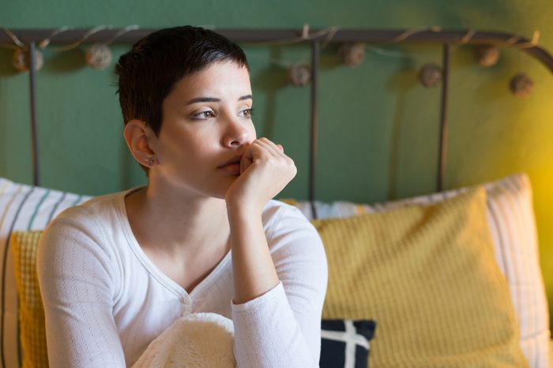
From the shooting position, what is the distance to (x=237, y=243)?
39.5 inches

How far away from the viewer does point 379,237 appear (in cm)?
149

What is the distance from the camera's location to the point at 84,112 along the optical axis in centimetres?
169

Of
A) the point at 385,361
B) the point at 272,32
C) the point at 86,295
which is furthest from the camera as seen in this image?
the point at 272,32

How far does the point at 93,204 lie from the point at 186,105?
0.28 meters

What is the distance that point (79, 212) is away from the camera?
1117 mm

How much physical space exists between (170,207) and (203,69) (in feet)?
0.85

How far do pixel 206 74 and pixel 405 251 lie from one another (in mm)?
701

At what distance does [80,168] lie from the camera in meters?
1.72

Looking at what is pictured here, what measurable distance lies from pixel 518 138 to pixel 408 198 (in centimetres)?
37

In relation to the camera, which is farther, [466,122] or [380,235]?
[466,122]

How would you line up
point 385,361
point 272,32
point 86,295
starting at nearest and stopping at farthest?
point 86,295
point 385,361
point 272,32

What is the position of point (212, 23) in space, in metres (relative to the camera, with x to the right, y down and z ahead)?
(-0.17, -0.43, 1.70)

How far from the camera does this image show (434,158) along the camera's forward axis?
1839mm

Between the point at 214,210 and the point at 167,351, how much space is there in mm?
256

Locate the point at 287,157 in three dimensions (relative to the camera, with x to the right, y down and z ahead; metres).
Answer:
(0.02, -0.04, 1.05)

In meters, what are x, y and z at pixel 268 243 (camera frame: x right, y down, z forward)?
(-0.01, 0.11, 1.17)

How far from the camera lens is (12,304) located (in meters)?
1.42

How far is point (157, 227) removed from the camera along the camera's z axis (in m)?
1.14

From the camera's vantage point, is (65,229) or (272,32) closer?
(65,229)

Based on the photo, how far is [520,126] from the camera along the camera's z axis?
1841 millimetres

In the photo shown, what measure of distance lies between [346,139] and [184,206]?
79 cm

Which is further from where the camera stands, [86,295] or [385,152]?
[385,152]
